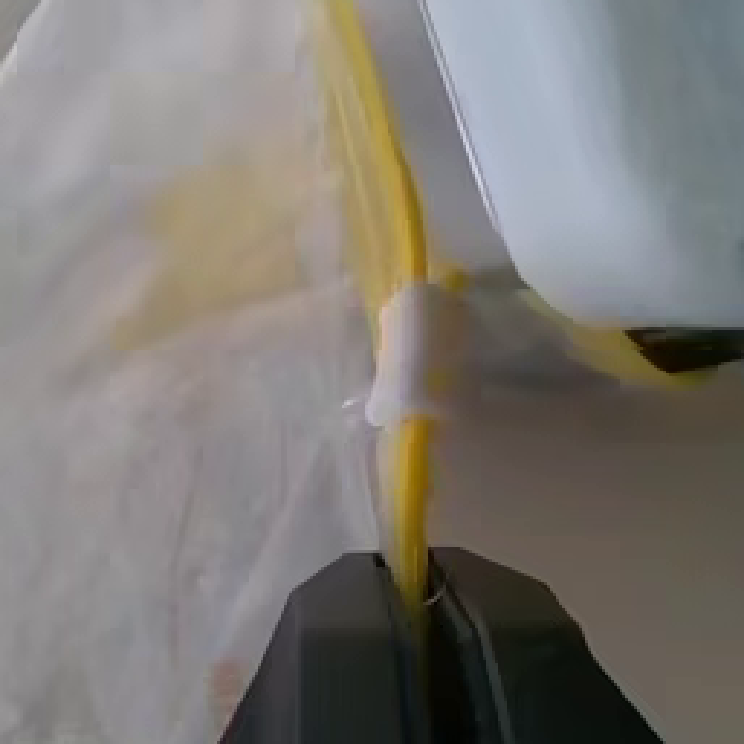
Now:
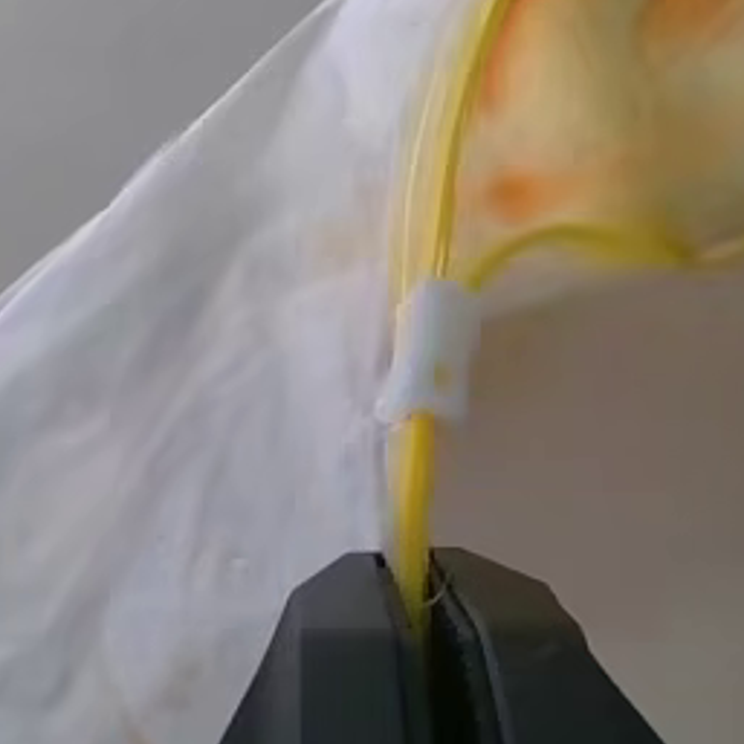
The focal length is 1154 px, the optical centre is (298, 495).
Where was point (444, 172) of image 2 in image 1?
moved
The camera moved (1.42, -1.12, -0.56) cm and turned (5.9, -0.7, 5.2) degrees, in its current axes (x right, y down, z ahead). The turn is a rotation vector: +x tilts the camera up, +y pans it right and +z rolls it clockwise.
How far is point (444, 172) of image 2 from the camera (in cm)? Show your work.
Match in image 1: it moved, so can't triangulate
Depth ~ 10.8 cm
